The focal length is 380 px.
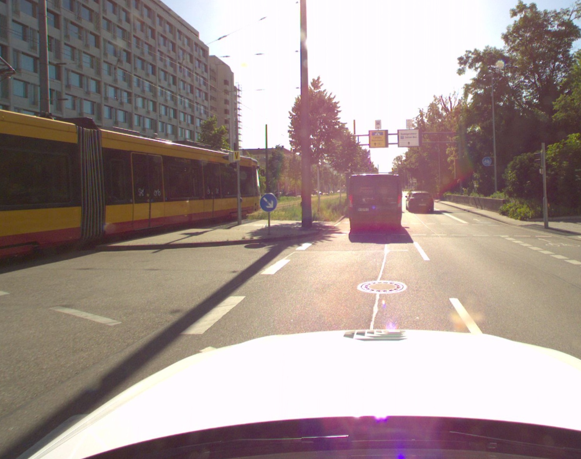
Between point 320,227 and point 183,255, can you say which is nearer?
point 183,255

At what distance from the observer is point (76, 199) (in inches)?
435

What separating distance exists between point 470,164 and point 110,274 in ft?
114

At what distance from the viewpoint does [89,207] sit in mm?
11267

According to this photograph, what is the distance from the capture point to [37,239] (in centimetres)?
1005

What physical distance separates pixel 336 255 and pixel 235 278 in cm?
283

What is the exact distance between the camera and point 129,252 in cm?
1072

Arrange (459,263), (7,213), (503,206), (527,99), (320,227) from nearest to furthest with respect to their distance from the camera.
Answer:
(459,263) < (7,213) < (320,227) < (503,206) < (527,99)

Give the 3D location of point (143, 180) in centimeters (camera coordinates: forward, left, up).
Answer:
(1364, 462, 166)

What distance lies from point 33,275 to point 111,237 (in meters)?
3.91

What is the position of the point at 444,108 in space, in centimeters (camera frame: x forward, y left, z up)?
(5623, -2494, 1917)

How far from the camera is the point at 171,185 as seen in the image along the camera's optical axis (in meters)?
16.1

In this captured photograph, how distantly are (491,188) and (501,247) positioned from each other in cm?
1969

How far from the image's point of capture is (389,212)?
13.5 meters

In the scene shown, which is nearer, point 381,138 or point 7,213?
point 7,213

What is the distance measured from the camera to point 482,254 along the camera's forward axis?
8474mm

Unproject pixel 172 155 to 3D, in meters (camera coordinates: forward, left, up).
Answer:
(14.64, 4.07, 2.69)

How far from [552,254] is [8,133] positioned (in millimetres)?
12242

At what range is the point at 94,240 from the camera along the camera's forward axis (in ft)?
38.5

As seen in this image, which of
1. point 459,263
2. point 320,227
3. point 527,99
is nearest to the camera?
point 459,263

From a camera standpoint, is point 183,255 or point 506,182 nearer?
point 183,255

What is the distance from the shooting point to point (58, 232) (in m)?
10.7

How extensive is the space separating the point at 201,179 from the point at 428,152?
41.7 metres
